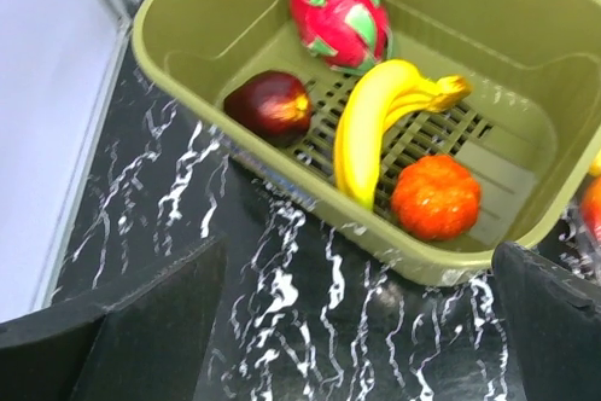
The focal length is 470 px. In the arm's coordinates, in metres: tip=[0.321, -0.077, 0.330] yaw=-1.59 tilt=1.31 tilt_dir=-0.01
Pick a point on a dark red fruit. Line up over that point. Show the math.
Dark red fruit: pixel (268, 105)
Where the gripper would land: (372, 358)
Error right in the image ≈ -0.097 m
Error up in the image ≈ 0.218 m
Image right, in the arm's axes = (cos(yaw), sin(yaw)) = (cos(-1.59), sin(-1.59)) = (-0.019, -1.000)
Image up, in the arm's axes = (-sin(yaw), cos(yaw)) = (1.000, -0.019)
Move = error right × image right + error up × image up = -0.097 × (-0.019, -1.000) + 0.218 × (1.000, -0.019) = (0.220, 0.093) m
Goal = tip + move = (0.321, -0.077) + (0.220, 0.093) = (0.541, 0.016) m
Distance to move = √(0.220² + 0.093²) = 0.239 m
Lined up to begin with (within 0.02 m)? 0.239 ≥ 0.02, so no
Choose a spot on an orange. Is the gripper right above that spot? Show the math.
Orange: pixel (437, 196)
Where the gripper would land: (372, 358)
Error right in the image ≈ 0.059 m
Error up in the image ≈ 0.126 m
Image right, in the arm's axes = (cos(yaw), sin(yaw)) = (cos(-1.59), sin(-1.59)) = (-0.019, -1.000)
Image up, in the arm's axes = (-sin(yaw), cos(yaw)) = (1.000, -0.019)
Move = error right × image right + error up × image up = 0.059 × (-0.019, -1.000) + 0.126 × (1.000, -0.019) = (0.125, -0.061) m
Goal = tip + move = (0.321, -0.077) + (0.125, -0.061) = (0.446, -0.138) m
Distance to move = √(0.125² + (-0.061)²) = 0.139 m
Lined up (within 0.02 m)? 0.139 ≥ 0.02, so no
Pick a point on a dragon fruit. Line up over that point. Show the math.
Dragon fruit: pixel (340, 16)
Where the gripper would land: (372, 358)
Error right in the image ≈ -0.029 m
Error up in the image ≈ 0.311 m
Image right, in the arm's axes = (cos(yaw), sin(yaw)) = (cos(-1.59), sin(-1.59)) = (-0.019, -1.000)
Image up, in the arm's axes = (-sin(yaw), cos(yaw)) = (1.000, -0.019)
Move = error right × image right + error up × image up = -0.029 × (-0.019, -1.000) + 0.311 × (1.000, -0.019) = (0.312, 0.023) m
Goal = tip + move = (0.321, -0.077) + (0.312, 0.023) = (0.633, -0.054) m
Distance to move = √(0.312² + 0.023²) = 0.313 m
Lined up to begin with (within 0.02 m)? 0.313 ≥ 0.02, so no
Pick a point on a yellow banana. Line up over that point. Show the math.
Yellow banana: pixel (377, 121)
Where the gripper would land: (372, 358)
Error right in the image ≈ 0.007 m
Error up in the image ≈ 0.174 m
Image right, in the arm's axes = (cos(yaw), sin(yaw)) = (cos(-1.59), sin(-1.59)) = (-0.019, -1.000)
Image up, in the arm's axes = (-sin(yaw), cos(yaw)) = (1.000, -0.019)
Move = error right × image right + error up × image up = 0.007 × (-0.019, -1.000) + 0.174 × (1.000, -0.019) = (0.174, -0.010) m
Goal = tip + move = (0.321, -0.077) + (0.174, -0.010) = (0.495, -0.087) m
Distance to move = √(0.174² + (-0.010)²) = 0.174 m
Lined up to begin with (within 0.02 m)? 0.174 ≥ 0.02, so no
